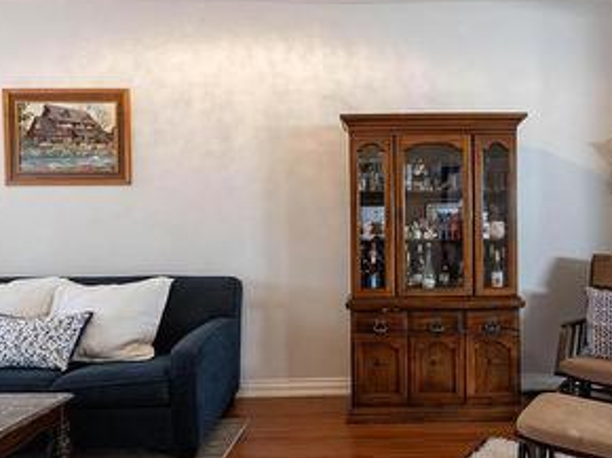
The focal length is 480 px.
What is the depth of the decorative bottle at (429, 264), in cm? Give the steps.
Edge pixels: (428, 243), (429, 289)
Actual size ~ 29.1 cm
Size in the image = sqrt((429 - 428)**2 + (289 - 243)**2) = 46 px
Distance = focal length * actual size / size in the image = 480 * 29.1 / 46 = 303.7 cm
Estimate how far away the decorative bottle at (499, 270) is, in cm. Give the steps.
Edge pixels: (498, 249), (498, 288)
Actual size ~ 24.6 cm
Size in the image = 288 - 249 = 39 px
Distance = focal length * actual size / size in the image = 480 * 24.6 / 39 = 302.8 cm
